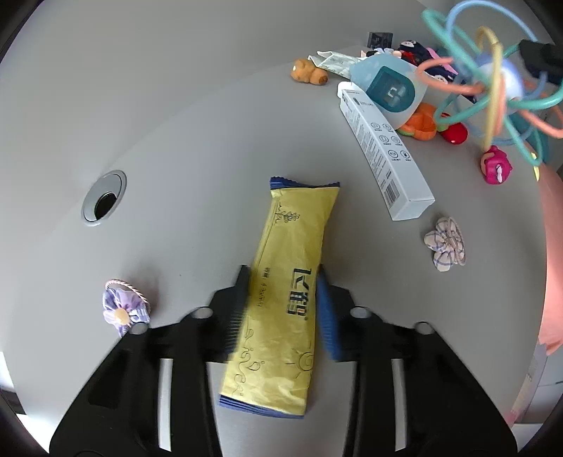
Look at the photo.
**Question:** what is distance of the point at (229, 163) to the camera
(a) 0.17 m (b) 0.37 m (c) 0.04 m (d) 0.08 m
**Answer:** a

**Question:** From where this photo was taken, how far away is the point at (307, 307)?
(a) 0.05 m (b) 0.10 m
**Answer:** b

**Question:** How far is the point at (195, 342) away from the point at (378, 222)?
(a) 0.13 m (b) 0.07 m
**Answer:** a

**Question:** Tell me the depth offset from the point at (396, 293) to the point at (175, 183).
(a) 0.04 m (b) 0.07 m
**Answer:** a

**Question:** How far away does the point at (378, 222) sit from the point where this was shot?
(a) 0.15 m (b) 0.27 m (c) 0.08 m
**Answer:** a

